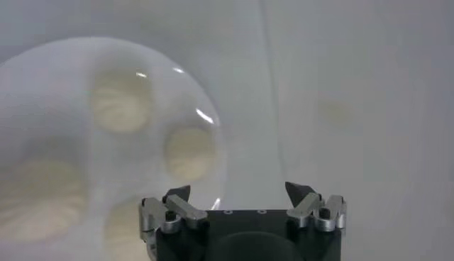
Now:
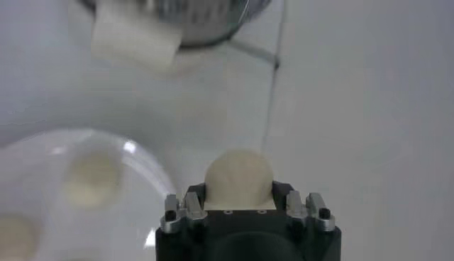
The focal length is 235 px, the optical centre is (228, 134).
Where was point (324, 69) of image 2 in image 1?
out of view
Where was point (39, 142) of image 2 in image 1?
[30, 90]
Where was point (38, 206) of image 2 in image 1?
[58, 167]
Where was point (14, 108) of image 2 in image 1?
out of view
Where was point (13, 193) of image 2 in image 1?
[21, 157]
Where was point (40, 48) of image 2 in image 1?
out of view
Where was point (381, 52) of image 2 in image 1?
out of view
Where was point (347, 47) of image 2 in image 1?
out of view
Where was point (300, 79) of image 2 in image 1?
out of view
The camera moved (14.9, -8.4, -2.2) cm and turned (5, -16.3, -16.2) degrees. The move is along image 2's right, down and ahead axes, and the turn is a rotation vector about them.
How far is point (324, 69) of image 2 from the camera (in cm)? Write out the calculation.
Same point in image 1: out of view, so can't triangulate
Depth by eye ≈ 46.7 cm
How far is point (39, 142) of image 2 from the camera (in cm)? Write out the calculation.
Same point in image 1: (30, 90)
Lens distortion: small
Corrected for the turn = (30, 90) rotated by (-5, 16.3, 16.2) degrees = (139, 80)
Disparity in x = 139 - 39 = 100 px
Pixels from centre = 139 - 228 = -89 px
Depth = (focal length × move right - pixels from centre × move ahead) / disparity = (235 × 14.9 - (-89) × (-2.2)) / 100 = (3501.5 - 195.8) / 100 = 3305.7 / 100 = 33.1 cm
